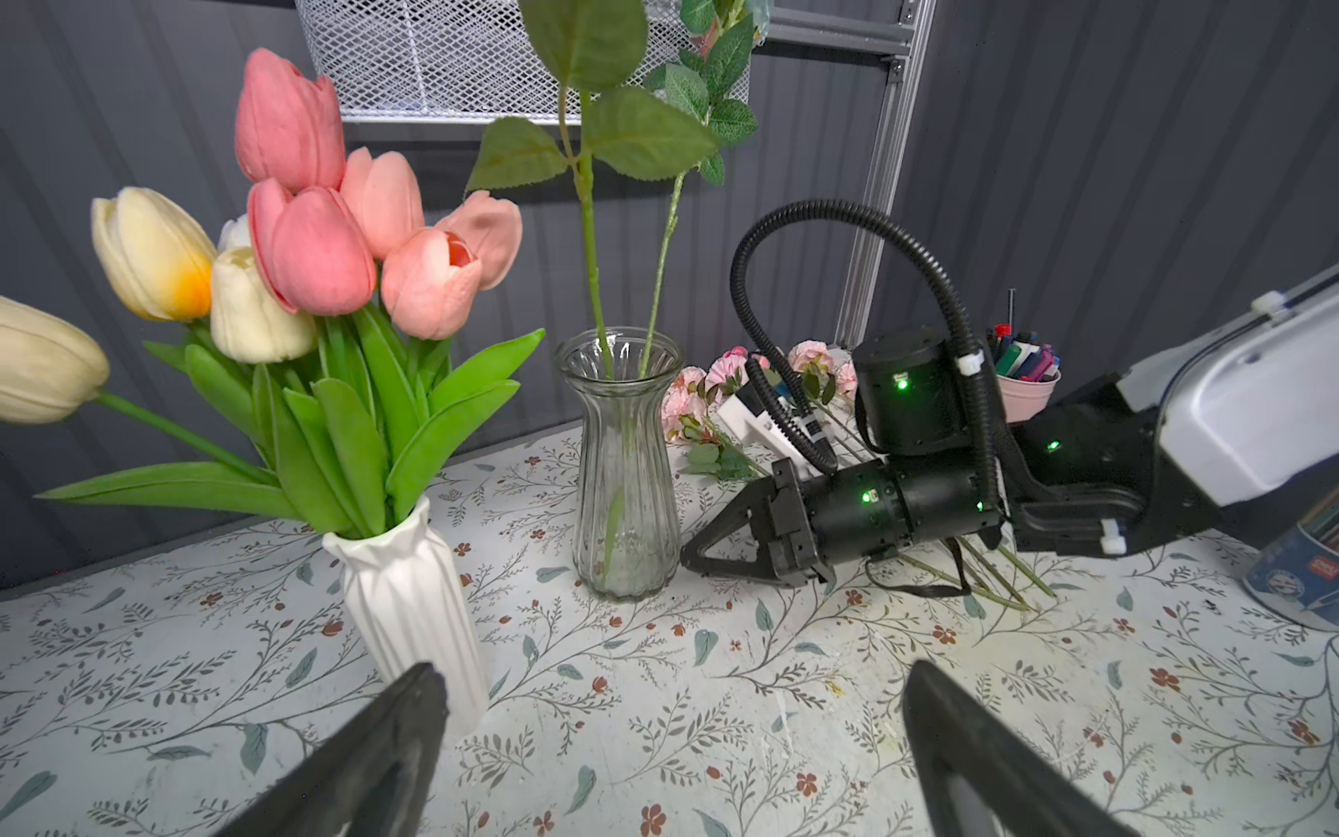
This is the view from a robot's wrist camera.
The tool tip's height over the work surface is 265 mm.
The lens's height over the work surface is 358 mm.
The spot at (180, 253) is 313 mm above the work surface.
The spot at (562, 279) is 183 mm above the work surface.
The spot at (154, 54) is 386 mm above the work surface.
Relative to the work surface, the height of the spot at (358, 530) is 180 mm.
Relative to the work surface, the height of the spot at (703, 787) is 0 mm.
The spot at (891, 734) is 0 mm above the work surface.
